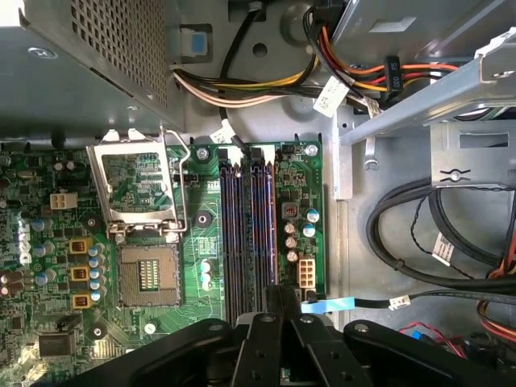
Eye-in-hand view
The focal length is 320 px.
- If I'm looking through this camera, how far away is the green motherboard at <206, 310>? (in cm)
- 21.7 centimetres.
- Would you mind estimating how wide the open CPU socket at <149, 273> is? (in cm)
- 4.0 centimetres.
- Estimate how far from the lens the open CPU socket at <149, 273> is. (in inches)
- 8.4 inches.
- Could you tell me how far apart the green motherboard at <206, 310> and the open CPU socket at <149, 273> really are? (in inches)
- 1.8 inches.
